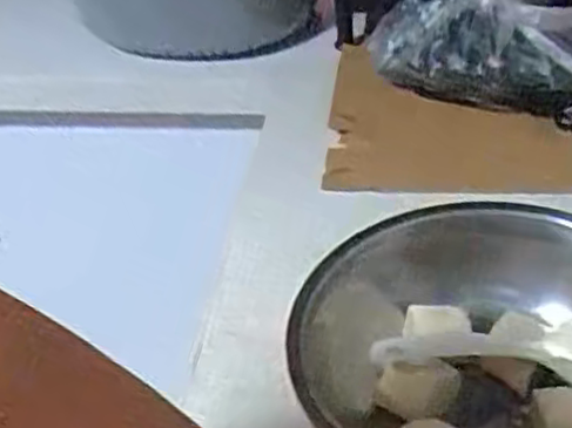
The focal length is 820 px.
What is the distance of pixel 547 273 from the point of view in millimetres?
574

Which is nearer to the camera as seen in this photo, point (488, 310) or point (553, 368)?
point (553, 368)

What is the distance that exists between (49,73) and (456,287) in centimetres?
98.2

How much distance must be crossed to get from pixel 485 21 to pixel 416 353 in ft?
1.355

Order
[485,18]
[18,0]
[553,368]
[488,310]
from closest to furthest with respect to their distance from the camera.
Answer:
[553,368] < [488,310] < [485,18] < [18,0]

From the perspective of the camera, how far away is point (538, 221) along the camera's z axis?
57.6cm

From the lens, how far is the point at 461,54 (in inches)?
32.58

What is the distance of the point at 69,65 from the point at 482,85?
76.7 cm

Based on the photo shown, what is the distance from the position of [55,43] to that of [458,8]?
772mm

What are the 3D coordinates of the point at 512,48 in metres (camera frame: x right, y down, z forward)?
(0.227, -0.165, 0.806)

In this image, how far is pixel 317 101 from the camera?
3.356 feet

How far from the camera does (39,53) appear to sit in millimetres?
1402

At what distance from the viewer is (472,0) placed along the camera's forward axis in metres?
0.813

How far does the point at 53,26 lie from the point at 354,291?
0.915 metres

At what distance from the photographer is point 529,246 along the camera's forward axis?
58.3 centimetres

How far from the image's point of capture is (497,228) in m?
0.590

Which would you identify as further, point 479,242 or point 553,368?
point 479,242

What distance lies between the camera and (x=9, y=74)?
144.5cm

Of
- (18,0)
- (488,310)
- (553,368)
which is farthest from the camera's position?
(18,0)

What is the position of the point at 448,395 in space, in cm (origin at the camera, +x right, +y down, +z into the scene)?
(11.0, 12.3, 53.5)

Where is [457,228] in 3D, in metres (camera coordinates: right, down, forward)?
(0.129, 0.010, 0.600)

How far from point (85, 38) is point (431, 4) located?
2.194 feet
